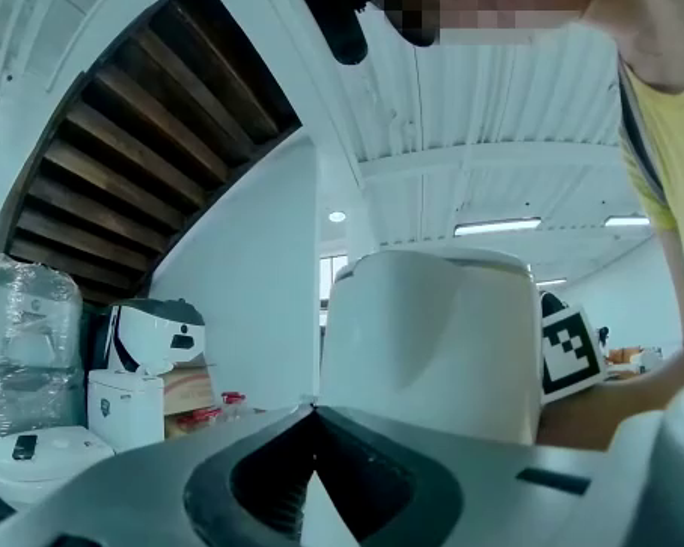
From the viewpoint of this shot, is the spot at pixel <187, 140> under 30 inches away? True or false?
False.

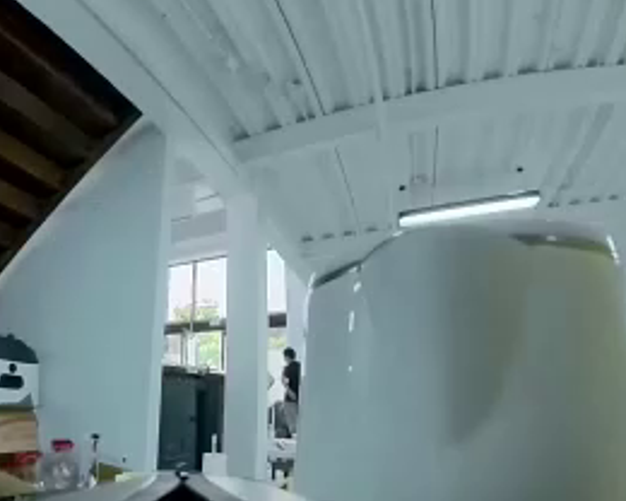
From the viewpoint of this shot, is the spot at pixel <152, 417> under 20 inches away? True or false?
False.

